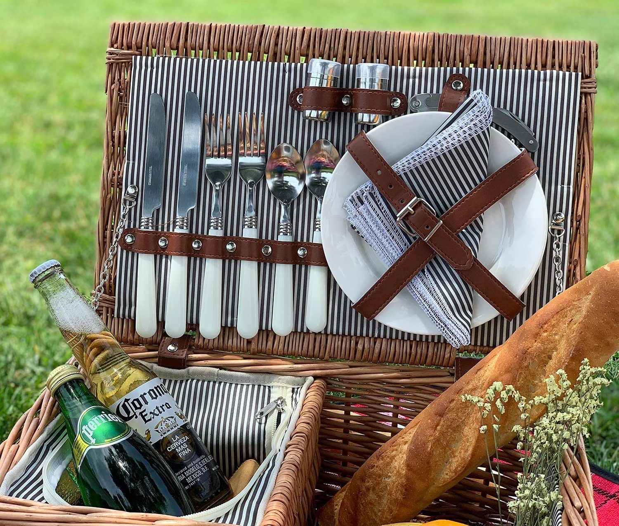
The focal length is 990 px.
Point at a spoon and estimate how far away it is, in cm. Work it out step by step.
Position in the image: (317, 185)
Opposite edges: (315, 332), (320, 138)
Size in pixels = √((320 − 315)² + (332 − 138)²) = 194 px
Actual size ≈ 17.4 cm
Distance from the camera = focal length × actual size ÷ size in pixels = 990 × 17.4 ÷ 194 = 88.8 cm
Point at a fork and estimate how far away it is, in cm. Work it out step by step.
Position in the image: (215, 221)
Opposite edges: (210, 339), (219, 116)
Size in pixels = √((219 − 210)² + (339 − 116)²) = 223 px
Actual size ≈ 20.2 cm
Distance from the camera = focal length × actual size ÷ size in pixels = 990 × 20.2 ÷ 223 = 89.7 cm
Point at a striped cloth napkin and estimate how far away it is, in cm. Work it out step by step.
Position in the image: (442, 191)
Opposite edges: (422, 309), (472, 93)
Size in pixels = √((472 − 422)² + (309 − 93)²) = 222 px
Actual size ≈ 19.2 cm
Distance from the camera = focal length × actual size ÷ size in pixels = 990 × 19.2 ÷ 222 = 85.6 cm
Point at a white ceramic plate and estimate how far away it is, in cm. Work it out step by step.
Position in the image: (496, 241)
Opposite edges: (322, 221), (546, 230)
Size in pixels = √((546 − 322)² + (230 − 221)²) = 224 px
Actual size ≈ 19.8 cm
Distance from the camera = focal length × actual size ÷ size in pixels = 990 × 19.8 ÷ 224 = 87.5 cm
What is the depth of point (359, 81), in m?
0.873
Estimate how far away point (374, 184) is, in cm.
86.0
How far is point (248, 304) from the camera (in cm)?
89.7
